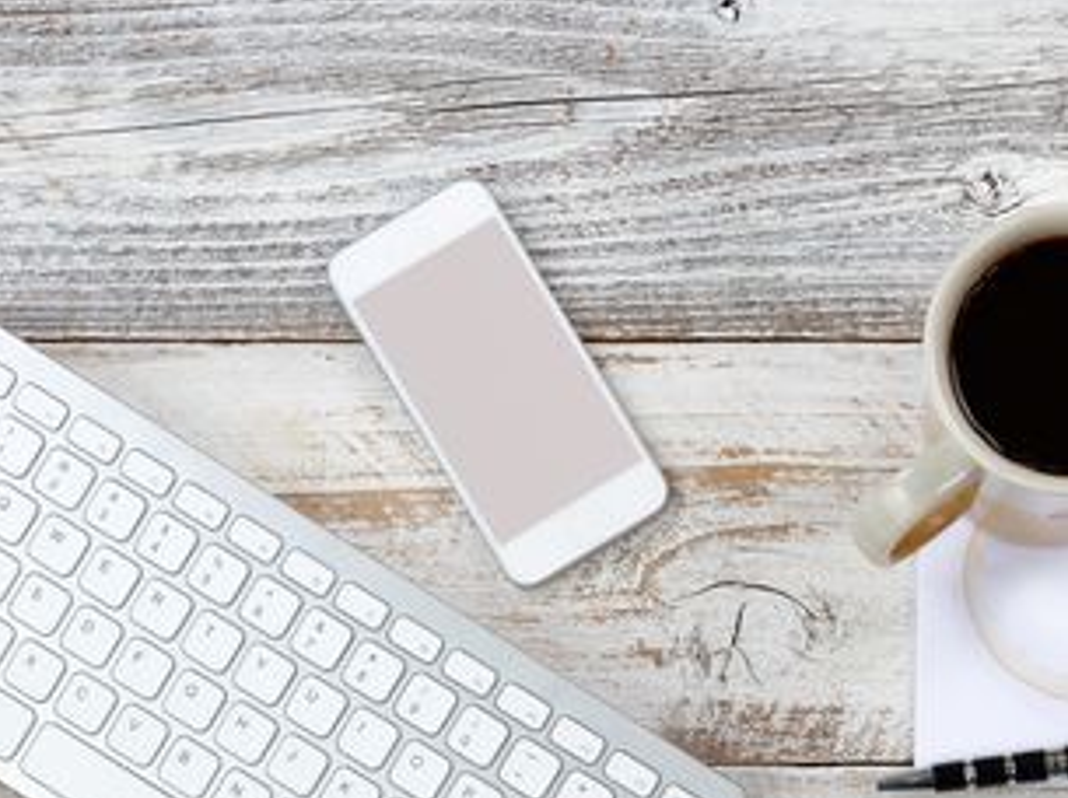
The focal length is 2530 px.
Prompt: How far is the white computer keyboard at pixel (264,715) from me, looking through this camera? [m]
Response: 0.786 m

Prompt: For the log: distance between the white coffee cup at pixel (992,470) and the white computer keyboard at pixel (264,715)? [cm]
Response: 24.9 cm

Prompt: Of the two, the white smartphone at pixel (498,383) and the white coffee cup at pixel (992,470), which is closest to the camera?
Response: the white coffee cup

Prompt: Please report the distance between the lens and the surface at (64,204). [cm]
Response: 81.2 cm

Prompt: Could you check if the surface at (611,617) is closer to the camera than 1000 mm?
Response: yep

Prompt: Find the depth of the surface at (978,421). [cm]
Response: 71.0 cm

